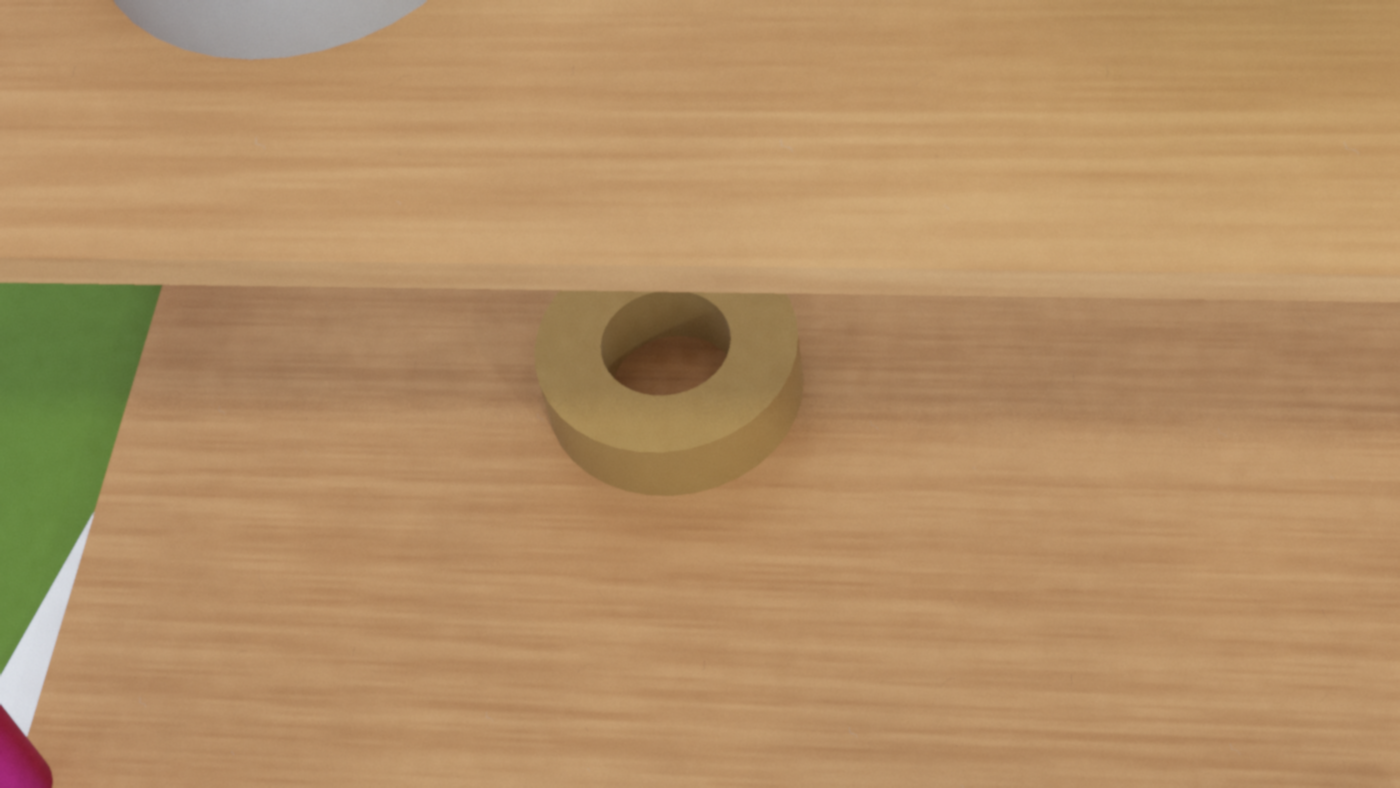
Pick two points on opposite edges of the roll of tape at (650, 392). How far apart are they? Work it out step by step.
Actual span ~ 6.3 cm
Edge pixels: (542, 391), (801, 395)
Span in pixels = sqrt((801 - 542)**2 + (395 - 391)**2) = 259 px
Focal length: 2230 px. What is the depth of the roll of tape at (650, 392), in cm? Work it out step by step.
Distance = focal length * actual span / span in pixels = 2230 * 6.3 / 259 = 54.2 cm
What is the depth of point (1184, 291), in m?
0.322
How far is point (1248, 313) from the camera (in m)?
0.554
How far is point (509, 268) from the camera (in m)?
0.333
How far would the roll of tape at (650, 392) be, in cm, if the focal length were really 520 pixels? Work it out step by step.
Distance = focal length * actual span / span in pixels = 520 * 6.3 / 259 = 12.6 cm
